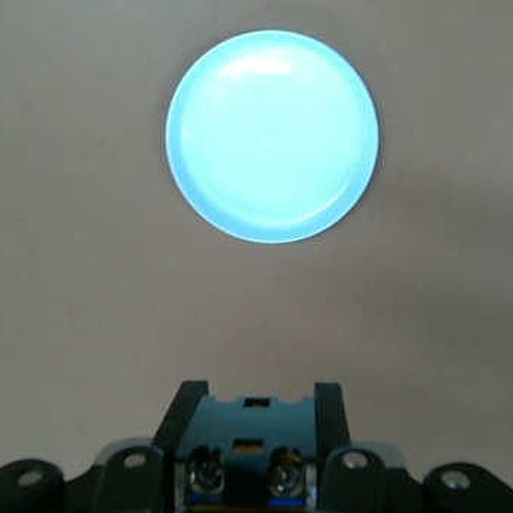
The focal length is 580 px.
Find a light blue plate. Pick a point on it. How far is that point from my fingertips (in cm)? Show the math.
Where the fingertips would meet: at (258, 435), depth ≈ 16.4 cm
Light blue plate: at (271, 118), depth ≈ 51.7 cm
Ahead = object depth - fingertip depth = 51.7 - 16.4 = 35.3 cm
Right of the fingertips ≈ -1.0 cm
Down from the fingertips ≈ -14.9 cm
Distance = sqrt(ahead^2 + right^2 + down^2) = sqrt(35.3^2 + (-1.0)^2 + (-14.9)^2) = 38.3 cm
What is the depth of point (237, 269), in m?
0.551
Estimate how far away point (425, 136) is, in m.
0.520
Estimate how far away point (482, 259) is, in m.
0.538
